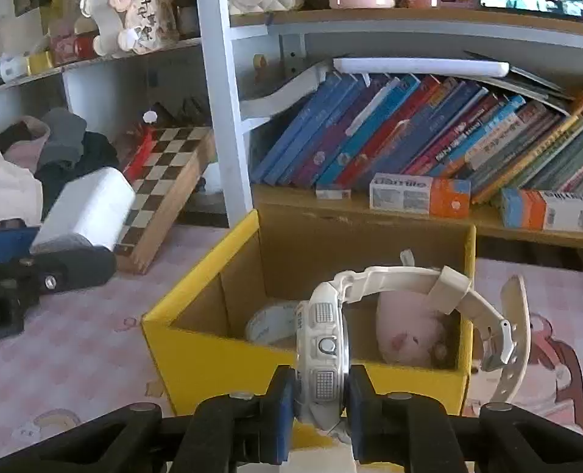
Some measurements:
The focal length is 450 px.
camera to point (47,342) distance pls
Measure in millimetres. 505 mm
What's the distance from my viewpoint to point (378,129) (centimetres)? 66 cm
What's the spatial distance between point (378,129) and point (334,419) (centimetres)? 60 cm
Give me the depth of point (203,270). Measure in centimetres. 41 cm
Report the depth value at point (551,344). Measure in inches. 16 in
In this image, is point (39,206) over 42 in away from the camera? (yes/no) no
